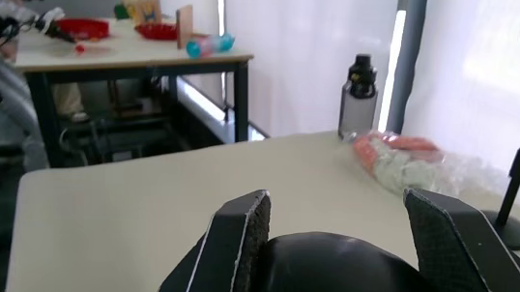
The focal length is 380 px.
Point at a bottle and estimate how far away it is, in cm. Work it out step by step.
Position in the image: (360, 94)
Edges: (342, 95), (376, 99)
Apparent span = √((376 − 342)² + (99 − 95)²) = 34 px
Physical span ≈ 8.2 cm
Depth = focal length × physical span ÷ apparent span = 380 × 8.2 ÷ 34 = 91.6 cm
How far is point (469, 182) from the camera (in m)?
0.696
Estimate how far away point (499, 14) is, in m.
0.846
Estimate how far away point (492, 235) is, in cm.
6.9
